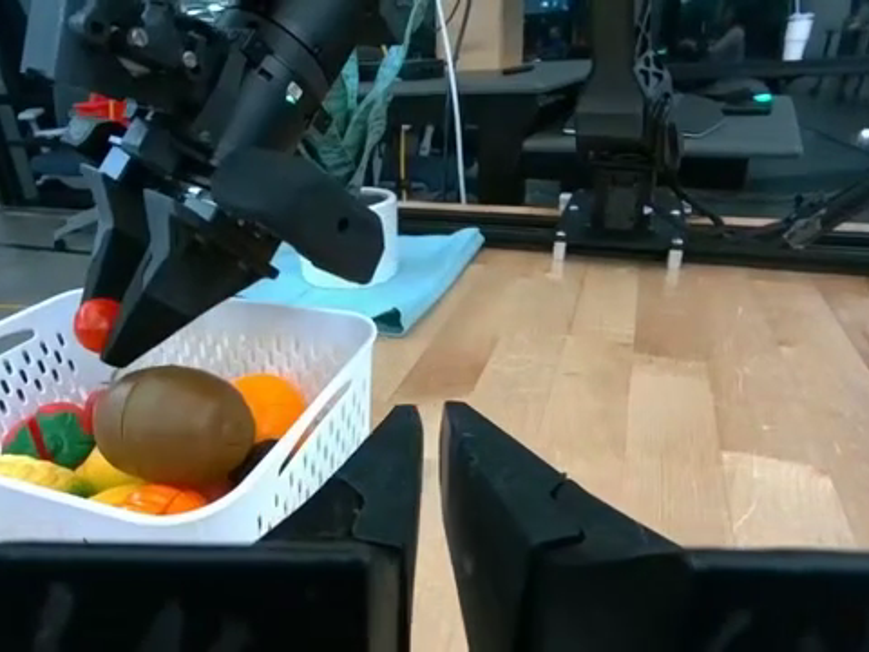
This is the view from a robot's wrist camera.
**Question:** Which side should the gripper move toward to decrease its distance from the brown kiwi?
**Answer:** left

**Question:** Is the cherry located at a straight-line distance greater than 30 cm from the gripper's fingertips? (yes/no)
**Answer:** no

**Question:** With the cherry as the fixed target, is the brown kiwi moved down or up in the image?
**Answer:** up

